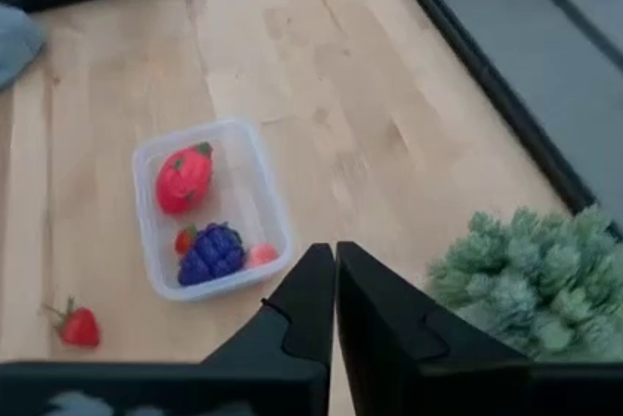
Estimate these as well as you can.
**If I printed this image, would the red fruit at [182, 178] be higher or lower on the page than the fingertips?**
higher

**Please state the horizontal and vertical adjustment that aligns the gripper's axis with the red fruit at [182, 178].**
106 millimeters left; 101 millimeters down

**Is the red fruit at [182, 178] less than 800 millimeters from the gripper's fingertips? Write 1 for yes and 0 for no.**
1

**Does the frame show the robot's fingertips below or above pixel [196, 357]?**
above

